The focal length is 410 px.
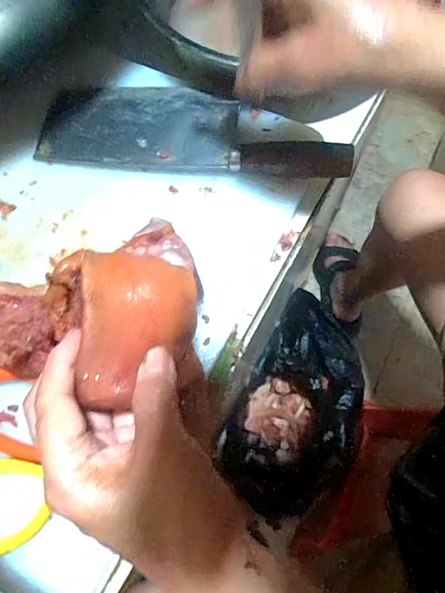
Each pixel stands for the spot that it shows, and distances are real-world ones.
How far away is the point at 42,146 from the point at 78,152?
0.036m

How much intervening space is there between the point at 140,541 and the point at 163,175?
0.953ft

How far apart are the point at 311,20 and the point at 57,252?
0.831 ft

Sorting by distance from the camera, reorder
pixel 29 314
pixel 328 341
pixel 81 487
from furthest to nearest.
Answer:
1. pixel 328 341
2. pixel 29 314
3. pixel 81 487

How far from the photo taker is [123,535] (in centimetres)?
16.9

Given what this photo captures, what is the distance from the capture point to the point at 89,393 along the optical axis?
0.213m

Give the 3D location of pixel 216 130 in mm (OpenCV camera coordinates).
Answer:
(-5, -152, 374)

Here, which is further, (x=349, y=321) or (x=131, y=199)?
(x=349, y=321)

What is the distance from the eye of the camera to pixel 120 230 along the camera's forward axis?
0.355m

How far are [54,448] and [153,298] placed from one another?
8.8 cm

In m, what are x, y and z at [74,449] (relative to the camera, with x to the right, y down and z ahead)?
(-0.066, 0.069, 0.184)

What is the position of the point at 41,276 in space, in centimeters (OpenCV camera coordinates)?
(-15.2, -1.7, 34.2)

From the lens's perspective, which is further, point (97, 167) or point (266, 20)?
point (97, 167)

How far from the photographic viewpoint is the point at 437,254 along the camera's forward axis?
537 millimetres

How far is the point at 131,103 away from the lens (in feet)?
1.310

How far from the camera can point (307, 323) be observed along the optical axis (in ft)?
2.441

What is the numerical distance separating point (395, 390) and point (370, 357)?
0.091 meters

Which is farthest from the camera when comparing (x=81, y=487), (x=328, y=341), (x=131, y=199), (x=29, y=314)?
(x=328, y=341)

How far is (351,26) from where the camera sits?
0.688 ft

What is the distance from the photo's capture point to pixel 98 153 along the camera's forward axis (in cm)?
37.7

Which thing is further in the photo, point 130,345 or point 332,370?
point 332,370

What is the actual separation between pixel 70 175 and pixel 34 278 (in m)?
0.102

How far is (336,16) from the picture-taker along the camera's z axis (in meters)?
0.208
